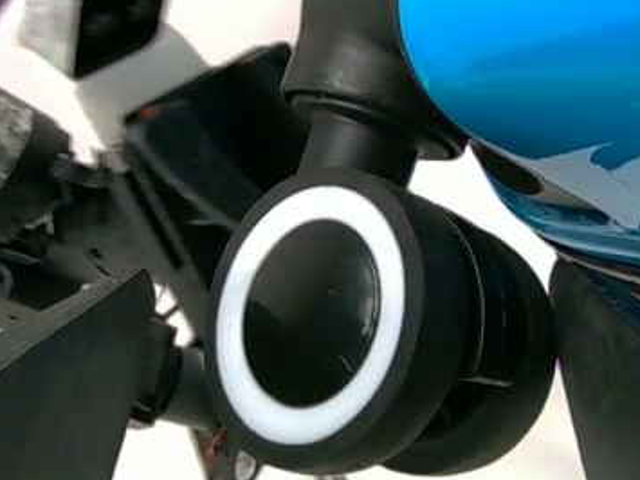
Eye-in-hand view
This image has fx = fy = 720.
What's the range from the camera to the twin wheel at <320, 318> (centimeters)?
The camera is 13.4 centimeters from the twin wheel at <320, 318>.

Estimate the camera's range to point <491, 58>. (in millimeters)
112 millimeters, roughly.

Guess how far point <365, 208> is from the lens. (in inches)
Somewhere near 5.2 inches.

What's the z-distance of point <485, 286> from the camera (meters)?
Depth: 0.132 meters.

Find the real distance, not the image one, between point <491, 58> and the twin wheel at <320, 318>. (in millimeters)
roughly 55 millimeters

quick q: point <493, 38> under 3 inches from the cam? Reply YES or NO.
NO.

